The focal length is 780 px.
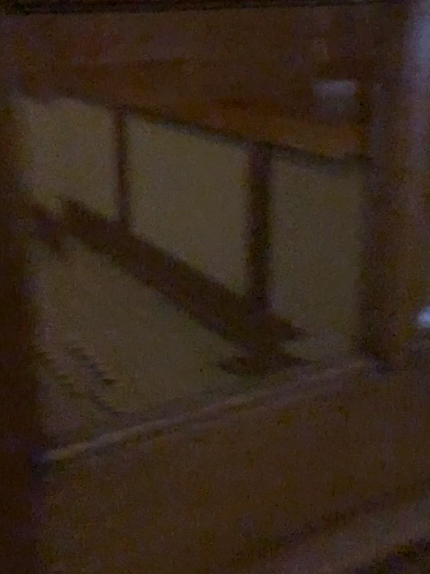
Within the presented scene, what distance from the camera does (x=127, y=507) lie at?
2.10 ft

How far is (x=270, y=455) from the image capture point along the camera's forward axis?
28.1 inches

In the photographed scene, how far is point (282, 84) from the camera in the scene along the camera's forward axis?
2.52 metres

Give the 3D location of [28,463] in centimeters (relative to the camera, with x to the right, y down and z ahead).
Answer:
(-13, 12, 55)

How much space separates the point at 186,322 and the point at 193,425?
9.14 feet

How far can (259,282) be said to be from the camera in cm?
293

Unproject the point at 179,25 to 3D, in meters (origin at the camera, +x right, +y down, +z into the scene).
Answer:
(-0.14, -1.02, 3.01)

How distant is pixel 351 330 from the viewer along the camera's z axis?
2.53 ft

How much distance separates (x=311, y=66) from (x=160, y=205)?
1235 millimetres

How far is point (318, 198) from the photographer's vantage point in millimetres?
2526

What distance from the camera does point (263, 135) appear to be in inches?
106

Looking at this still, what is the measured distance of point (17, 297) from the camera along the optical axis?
0.48 metres

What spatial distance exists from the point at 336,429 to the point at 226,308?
7.70ft

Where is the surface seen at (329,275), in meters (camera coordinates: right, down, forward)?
(0.37, -0.04, 2.56)

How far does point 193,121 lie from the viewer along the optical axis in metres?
3.01

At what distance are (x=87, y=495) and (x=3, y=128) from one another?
306 millimetres
